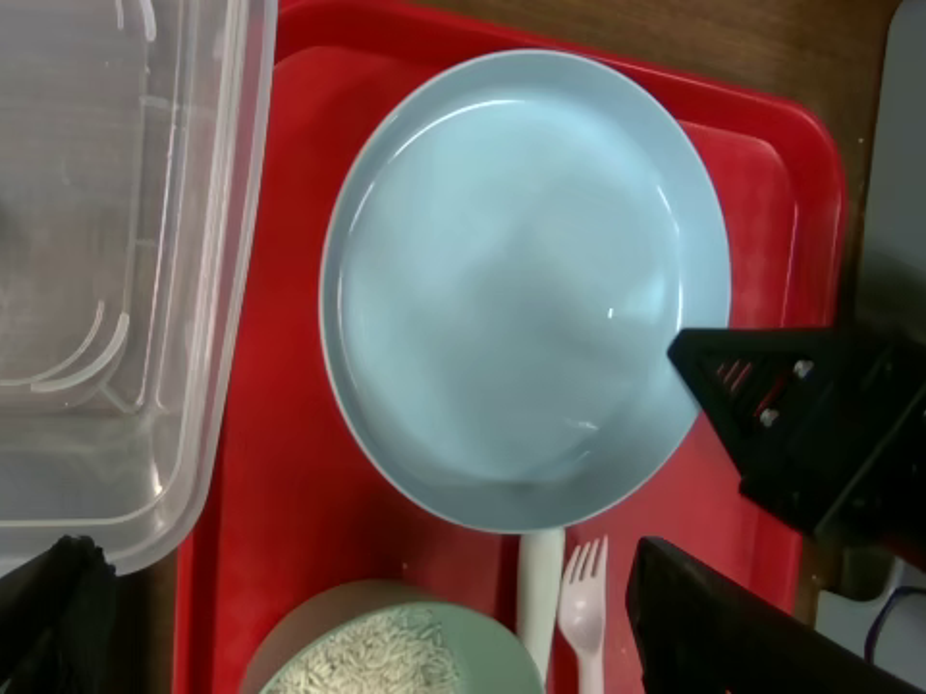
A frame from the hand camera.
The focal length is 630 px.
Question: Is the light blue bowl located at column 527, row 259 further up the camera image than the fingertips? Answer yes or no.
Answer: Yes.

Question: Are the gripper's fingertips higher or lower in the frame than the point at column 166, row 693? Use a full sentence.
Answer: In the frame, the gripper's fingertips appear higher than the point at column 166, row 693.

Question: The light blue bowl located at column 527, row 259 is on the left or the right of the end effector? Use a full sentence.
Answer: The light blue bowl located at column 527, row 259 is positioned to the gripper's right.

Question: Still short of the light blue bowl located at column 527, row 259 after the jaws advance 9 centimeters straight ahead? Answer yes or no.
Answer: Yes.

